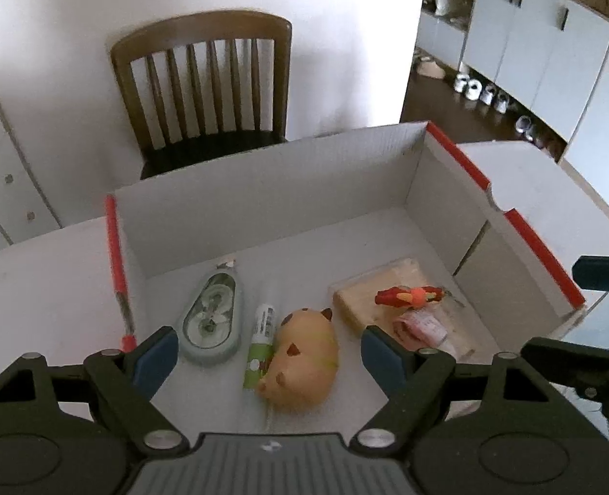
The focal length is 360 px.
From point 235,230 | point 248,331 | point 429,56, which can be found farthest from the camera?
point 429,56

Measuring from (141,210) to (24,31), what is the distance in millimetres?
791

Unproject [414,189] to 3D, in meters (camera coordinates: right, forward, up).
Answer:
(0.113, 0.356, 0.059)

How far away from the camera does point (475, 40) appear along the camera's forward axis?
6.490ft

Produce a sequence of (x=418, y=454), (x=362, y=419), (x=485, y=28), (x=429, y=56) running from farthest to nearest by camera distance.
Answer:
(x=429, y=56) > (x=485, y=28) > (x=362, y=419) > (x=418, y=454)

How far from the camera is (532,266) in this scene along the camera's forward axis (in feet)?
0.767

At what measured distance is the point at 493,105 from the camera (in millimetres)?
2153

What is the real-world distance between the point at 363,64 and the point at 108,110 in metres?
0.800

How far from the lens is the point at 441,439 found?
5.6cm

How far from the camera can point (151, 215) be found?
0.841ft

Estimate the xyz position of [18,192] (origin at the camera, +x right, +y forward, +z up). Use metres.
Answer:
(-0.738, 0.723, 0.146)

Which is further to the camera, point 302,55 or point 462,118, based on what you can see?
point 462,118

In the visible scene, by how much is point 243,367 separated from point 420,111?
2138mm

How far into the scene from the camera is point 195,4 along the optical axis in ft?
2.395

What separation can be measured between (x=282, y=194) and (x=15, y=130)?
0.918 m

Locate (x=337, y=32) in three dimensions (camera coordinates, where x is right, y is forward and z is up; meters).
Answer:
(0.111, 0.951, 0.640)

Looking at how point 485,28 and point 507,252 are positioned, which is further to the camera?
point 485,28

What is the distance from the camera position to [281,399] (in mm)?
224

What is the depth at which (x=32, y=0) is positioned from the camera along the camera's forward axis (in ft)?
1.680

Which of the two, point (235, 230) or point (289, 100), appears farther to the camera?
point (289, 100)

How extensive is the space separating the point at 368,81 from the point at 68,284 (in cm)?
112.8

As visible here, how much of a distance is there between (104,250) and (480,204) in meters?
0.353

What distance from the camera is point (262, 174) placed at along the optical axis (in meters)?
0.276
